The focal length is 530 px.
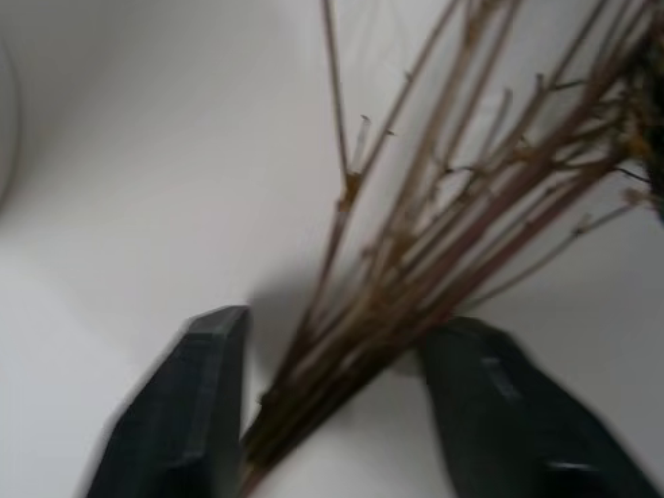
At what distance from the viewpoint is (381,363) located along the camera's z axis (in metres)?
0.095

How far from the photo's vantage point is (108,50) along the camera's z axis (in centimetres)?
11.5

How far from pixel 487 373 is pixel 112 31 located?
0.339ft

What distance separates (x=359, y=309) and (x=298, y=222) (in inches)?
0.83

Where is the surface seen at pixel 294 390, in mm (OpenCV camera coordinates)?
(-7, 26, 98)

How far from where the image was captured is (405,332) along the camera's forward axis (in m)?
0.099

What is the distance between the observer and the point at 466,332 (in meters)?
0.084

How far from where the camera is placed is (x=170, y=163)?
0.113 m

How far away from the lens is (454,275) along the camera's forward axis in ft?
0.321

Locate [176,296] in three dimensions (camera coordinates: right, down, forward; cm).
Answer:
(-3.3, 1.0, 11.0)

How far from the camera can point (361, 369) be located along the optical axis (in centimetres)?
9.5

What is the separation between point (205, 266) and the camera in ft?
0.358

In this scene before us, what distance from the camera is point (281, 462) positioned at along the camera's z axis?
9.7 centimetres

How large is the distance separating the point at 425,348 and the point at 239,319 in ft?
0.111

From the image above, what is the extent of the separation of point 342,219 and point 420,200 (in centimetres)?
1.5

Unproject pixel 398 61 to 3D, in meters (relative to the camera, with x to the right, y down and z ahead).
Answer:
(0.012, -0.035, 0.103)

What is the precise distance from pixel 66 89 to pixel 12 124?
1.4cm

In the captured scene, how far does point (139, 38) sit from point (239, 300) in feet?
0.201
